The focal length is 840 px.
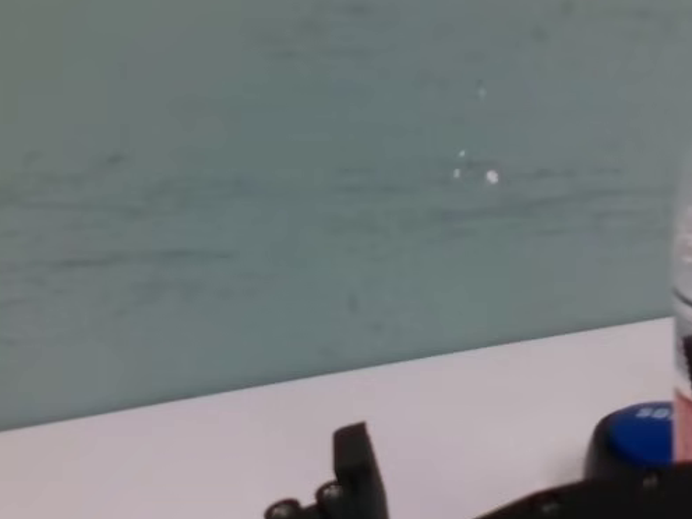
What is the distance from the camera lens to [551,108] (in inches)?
22.76

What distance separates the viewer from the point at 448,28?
545 millimetres

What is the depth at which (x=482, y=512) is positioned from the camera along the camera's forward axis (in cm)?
40.7

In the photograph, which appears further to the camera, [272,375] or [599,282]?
[599,282]

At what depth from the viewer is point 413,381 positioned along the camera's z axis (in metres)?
0.56

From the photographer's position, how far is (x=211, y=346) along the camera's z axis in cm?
55.7

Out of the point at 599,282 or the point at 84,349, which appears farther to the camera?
the point at 599,282

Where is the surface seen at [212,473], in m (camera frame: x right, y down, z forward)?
(-0.073, 0.117, 0.461)

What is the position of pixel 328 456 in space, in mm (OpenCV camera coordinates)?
(-10, 110, 468)

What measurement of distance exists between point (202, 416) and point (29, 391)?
0.11 meters

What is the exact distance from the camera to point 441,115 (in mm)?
559

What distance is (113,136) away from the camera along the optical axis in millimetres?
508

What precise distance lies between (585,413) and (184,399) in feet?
0.83

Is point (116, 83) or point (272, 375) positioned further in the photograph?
point (272, 375)

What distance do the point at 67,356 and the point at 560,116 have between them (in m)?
0.36

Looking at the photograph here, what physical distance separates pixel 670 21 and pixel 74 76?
1.307ft

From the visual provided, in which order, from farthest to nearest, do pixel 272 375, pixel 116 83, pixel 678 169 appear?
pixel 678 169
pixel 272 375
pixel 116 83

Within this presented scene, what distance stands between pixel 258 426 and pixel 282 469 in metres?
0.06

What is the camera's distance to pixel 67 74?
0.49 m

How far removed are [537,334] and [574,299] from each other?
0.04 meters

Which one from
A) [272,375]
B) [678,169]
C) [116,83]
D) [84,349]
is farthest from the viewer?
[678,169]

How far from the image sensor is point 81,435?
517 millimetres

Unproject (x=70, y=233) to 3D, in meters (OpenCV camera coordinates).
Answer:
(-0.169, -0.016, 0.516)
